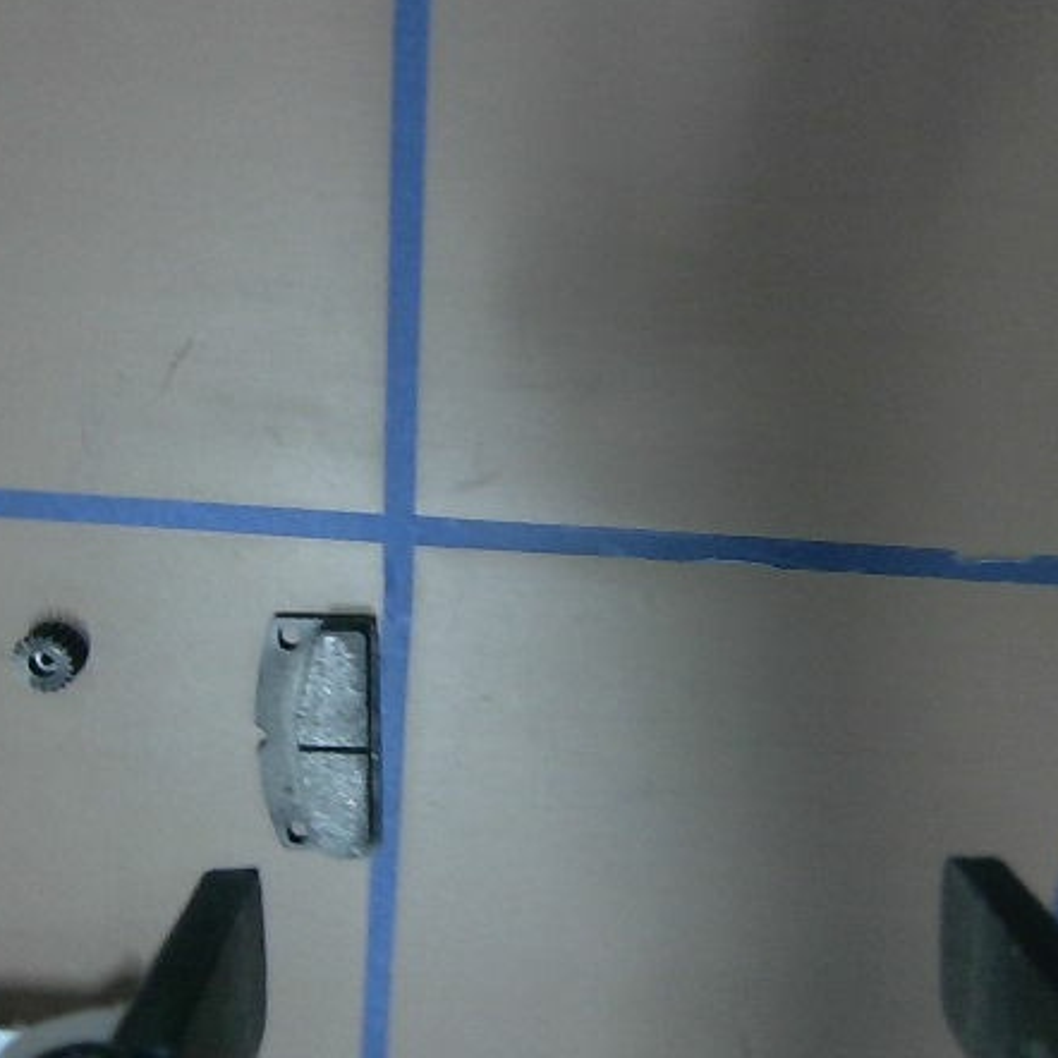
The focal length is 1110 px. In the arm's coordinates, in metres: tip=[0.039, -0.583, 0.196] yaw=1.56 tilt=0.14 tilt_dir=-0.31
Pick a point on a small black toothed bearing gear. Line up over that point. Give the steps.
Small black toothed bearing gear: pixel (53, 652)
Spot straight below the gripper: (577, 516)
Gap right in the picture: about -0.171 m
Gap up in the picture: about -0.041 m
Picture right, in the arm's axes = (cos(yaw), sin(yaw)) = (cos(1.56), sin(1.56)) = (0.011, 1.000)
Picture up, in the arm's axes = (-sin(yaw), cos(yaw)) = (-1.000, 0.011)
Move = gap right * picture right + gap up * picture up = -0.171 * (0.011, 1.000) + (-0.041) * (-1.000, 0.011) = (0.039, -0.171) m
New position = tip + move = (0.039, -0.583) + (0.039, -0.171) = (0.078, -0.754) m
Length of the move = sqrt(0.039^2 + (-0.171)^2) = 0.175 m
Already lined up (within 0.02 m)? 0.175 >= 0.02, so no
